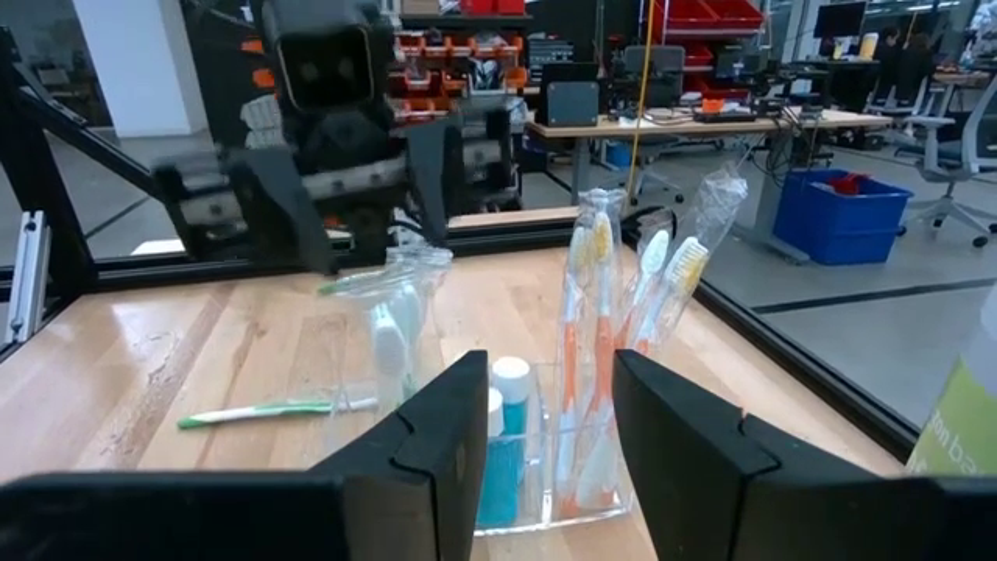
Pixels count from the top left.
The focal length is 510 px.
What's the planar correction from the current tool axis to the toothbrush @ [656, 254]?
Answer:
It's 8.9 centimeters right and 4.3 centimeters down.
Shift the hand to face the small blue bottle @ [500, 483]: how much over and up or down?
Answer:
Shift 1.2 centimeters left and 15.8 centimeters down.
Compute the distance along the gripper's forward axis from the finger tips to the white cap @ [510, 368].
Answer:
I'd say 17.2 centimeters.
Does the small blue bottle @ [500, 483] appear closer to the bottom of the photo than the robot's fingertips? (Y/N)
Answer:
Y.
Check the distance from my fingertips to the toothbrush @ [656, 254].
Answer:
Around 23.9 centimeters to the toothbrush @ [656, 254].
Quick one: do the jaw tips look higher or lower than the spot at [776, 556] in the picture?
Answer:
The jaw tips are higher in the picture.
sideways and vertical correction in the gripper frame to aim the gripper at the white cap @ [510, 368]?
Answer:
It's 0.7 centimeters left and 10.0 centimeters down.
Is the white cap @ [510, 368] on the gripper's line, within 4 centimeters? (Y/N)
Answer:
N
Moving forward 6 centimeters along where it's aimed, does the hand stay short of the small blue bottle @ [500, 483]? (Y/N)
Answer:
Y
